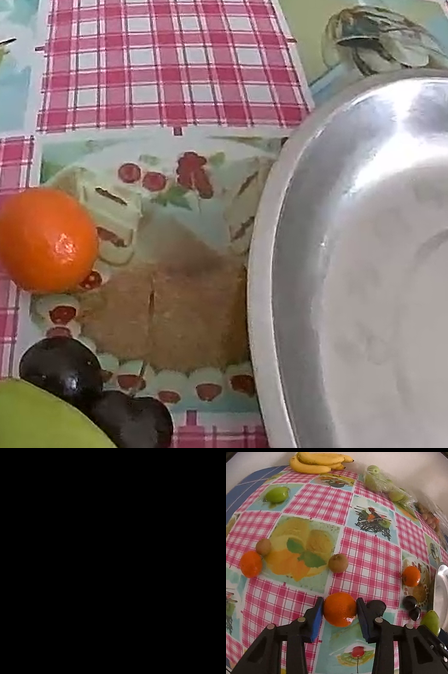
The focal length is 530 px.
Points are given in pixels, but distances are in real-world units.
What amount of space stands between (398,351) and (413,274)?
3.3 cm

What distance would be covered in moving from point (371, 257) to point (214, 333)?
70 millimetres

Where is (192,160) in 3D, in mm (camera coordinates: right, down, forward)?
(-12, -26, 217)

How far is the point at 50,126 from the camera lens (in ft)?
0.726

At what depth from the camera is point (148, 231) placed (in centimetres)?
19.8

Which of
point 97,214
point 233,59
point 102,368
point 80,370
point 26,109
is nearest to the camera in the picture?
point 80,370

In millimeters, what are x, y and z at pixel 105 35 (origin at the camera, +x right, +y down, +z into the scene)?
(-54, -99, 257)

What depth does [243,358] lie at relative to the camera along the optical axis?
176 millimetres

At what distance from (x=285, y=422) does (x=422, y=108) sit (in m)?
0.152

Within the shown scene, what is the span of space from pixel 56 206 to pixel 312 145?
0.302ft

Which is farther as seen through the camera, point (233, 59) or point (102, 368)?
point (233, 59)

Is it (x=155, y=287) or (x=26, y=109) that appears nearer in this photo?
(x=155, y=287)

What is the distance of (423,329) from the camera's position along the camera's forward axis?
189 millimetres

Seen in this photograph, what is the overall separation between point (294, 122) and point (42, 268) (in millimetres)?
132

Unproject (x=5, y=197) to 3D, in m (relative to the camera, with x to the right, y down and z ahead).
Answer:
(-0.087, -0.013, 0.201)

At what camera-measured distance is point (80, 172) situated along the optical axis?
8.25 inches

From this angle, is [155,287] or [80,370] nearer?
[80,370]

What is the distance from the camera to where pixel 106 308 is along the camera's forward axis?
18.1 cm

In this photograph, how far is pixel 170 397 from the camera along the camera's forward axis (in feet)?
0.546

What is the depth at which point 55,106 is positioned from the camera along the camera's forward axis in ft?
0.752

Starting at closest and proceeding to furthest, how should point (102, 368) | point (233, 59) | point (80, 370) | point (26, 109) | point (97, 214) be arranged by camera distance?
point (80, 370) → point (102, 368) → point (97, 214) → point (26, 109) → point (233, 59)

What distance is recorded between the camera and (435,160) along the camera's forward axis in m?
0.227

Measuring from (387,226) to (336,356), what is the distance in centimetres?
6.1
